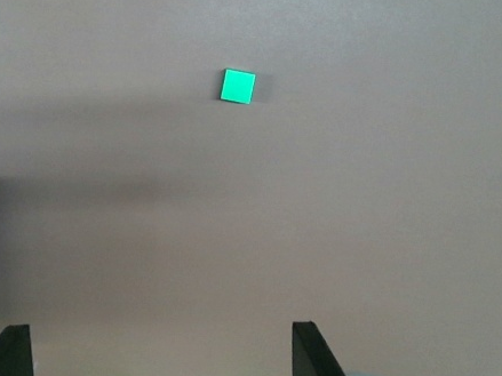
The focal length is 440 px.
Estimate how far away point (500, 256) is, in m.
0.591
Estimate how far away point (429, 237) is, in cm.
58.9
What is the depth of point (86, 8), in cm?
53.5
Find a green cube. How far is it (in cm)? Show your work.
Location: (238, 87)
Edges: (235, 102), (241, 71)
Apparent span = sqrt((241 - 235)**2 + (102 - 71)**2) = 32 px
Actual span ~ 3.7 cm
Depth = focal length * actual span / apparent span = 440 * 3.7 / 32 = 50.9 cm
